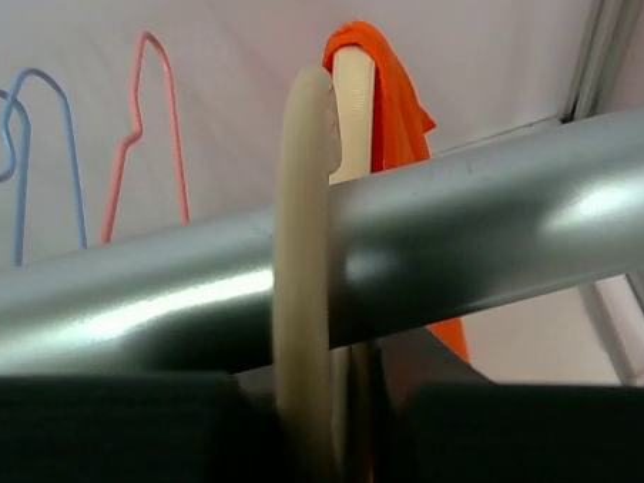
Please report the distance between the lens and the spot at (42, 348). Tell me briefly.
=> Close to 2.9 inches.
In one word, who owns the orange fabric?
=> Unknown
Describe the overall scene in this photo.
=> A thick shiny metal bar runs across the view, with pale gripper-like fingers around it in the middle. Thin blue and pink hooks, like those of hangers, show on the left, and bright orange cloth hangs behind the bar. The background is a plain pale surface, and the bottom of the photo is dark.
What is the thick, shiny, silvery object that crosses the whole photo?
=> It is a metal pole or tube.
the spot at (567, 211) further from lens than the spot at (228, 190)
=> No
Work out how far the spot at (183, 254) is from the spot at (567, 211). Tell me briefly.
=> 2.1 inches
